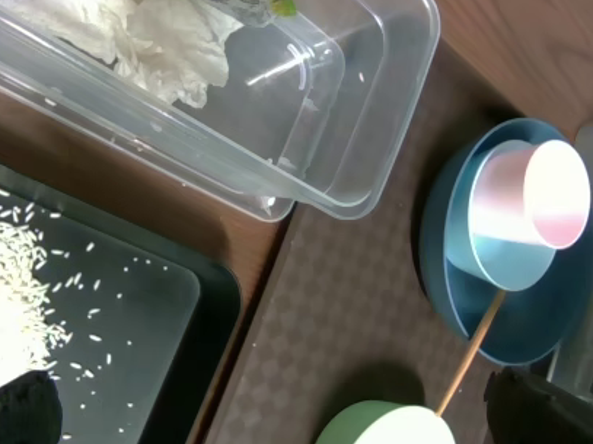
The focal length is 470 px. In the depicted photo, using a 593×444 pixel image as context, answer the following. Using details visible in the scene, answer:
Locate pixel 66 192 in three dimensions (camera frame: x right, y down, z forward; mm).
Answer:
(-128, -16, 256)

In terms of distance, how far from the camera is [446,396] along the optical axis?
395 mm

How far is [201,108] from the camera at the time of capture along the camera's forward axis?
26.8cm

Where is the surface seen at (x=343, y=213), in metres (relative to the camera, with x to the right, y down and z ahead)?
(0.022, -0.004, 0.228)

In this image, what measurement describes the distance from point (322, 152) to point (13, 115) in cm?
17.7

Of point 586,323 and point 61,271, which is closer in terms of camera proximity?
point 61,271

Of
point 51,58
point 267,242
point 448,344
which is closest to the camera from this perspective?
point 51,58

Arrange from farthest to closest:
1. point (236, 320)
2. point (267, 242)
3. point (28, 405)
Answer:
point (267, 242), point (236, 320), point (28, 405)

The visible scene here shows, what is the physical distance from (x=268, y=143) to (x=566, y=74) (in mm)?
370

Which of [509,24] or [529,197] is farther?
[509,24]

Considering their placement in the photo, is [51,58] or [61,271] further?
[61,271]

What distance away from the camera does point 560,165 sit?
0.344 m

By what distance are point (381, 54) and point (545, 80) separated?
0.978 ft

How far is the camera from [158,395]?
28.4 centimetres

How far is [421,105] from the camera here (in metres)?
0.397

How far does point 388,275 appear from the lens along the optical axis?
0.381 meters

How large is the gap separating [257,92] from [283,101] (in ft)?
0.067

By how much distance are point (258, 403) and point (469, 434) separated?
0.230 metres

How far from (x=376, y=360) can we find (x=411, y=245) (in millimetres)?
97

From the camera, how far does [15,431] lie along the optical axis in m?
0.077

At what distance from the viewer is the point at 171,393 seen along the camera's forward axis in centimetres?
28.4

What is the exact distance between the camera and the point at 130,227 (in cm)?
26.4

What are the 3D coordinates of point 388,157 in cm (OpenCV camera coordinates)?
(4.5, -3.2, 24.0)
